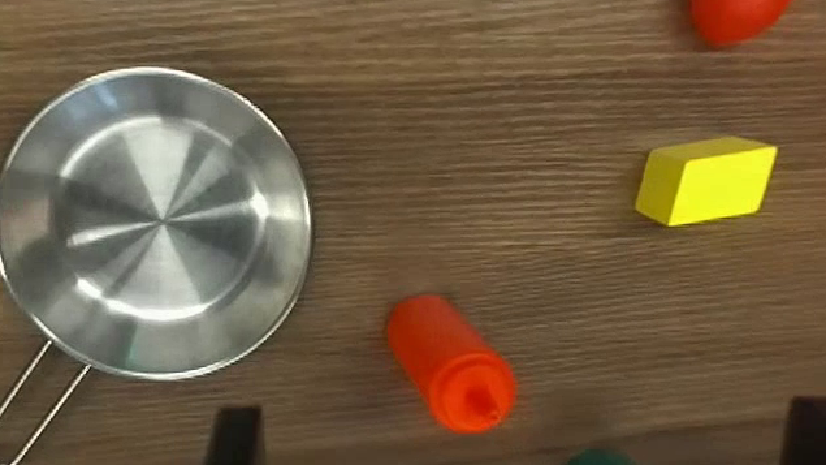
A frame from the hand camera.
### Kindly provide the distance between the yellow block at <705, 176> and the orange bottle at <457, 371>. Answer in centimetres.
14.4 cm.

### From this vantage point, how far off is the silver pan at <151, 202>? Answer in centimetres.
43.3 cm.

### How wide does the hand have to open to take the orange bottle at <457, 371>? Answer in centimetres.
3.5 cm.

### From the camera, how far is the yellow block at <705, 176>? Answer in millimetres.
420 mm.

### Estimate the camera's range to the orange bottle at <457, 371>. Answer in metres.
0.389 m.

